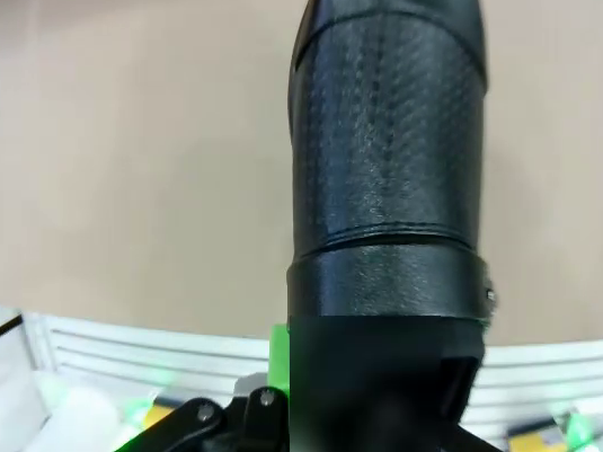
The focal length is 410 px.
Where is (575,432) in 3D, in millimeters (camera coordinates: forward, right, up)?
(429, 386, -285)

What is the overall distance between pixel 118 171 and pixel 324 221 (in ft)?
0.79

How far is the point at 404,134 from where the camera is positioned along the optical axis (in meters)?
0.11

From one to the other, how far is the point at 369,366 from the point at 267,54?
228mm

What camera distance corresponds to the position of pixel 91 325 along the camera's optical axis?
1.703 feet

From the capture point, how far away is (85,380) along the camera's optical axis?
21.53 inches

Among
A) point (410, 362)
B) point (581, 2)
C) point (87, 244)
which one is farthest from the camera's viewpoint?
point (87, 244)

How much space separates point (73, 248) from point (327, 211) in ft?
0.98

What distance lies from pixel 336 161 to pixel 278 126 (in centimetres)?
16.9

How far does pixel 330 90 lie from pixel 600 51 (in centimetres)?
24.9

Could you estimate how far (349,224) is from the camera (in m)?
0.11

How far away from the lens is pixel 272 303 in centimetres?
30.7

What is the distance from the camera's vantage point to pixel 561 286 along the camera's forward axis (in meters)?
0.27

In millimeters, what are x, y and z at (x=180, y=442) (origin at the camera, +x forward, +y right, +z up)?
(85, -28, -51)

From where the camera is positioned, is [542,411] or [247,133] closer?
[247,133]

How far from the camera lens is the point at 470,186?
11.6 cm

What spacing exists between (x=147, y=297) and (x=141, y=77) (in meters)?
0.18

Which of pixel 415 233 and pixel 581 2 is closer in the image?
pixel 415 233

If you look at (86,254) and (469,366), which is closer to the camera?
(469,366)

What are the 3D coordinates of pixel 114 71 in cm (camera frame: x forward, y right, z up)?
(28.1, -14.5, 12.1)

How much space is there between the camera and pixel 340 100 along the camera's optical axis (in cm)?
11.4

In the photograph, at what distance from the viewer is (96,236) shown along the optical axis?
31.9 cm

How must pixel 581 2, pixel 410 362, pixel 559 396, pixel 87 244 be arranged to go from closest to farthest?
pixel 410 362
pixel 581 2
pixel 87 244
pixel 559 396
